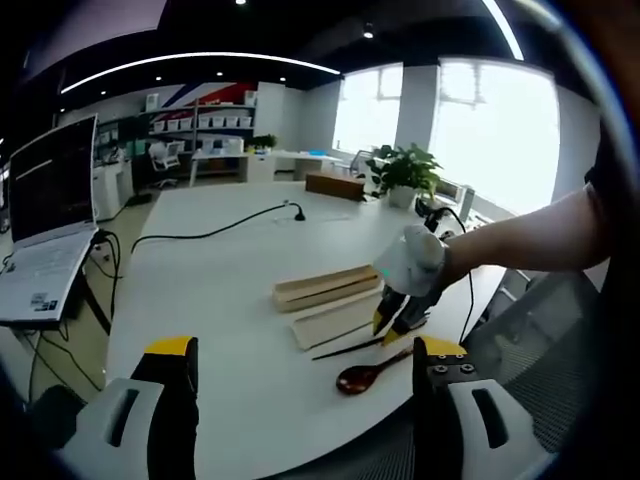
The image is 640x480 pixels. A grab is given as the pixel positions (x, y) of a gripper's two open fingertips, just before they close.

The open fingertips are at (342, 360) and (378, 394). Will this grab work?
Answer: Yes

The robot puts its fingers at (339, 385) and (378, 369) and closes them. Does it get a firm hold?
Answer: No

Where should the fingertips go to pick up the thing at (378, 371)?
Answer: [[344, 363], [376, 391]]

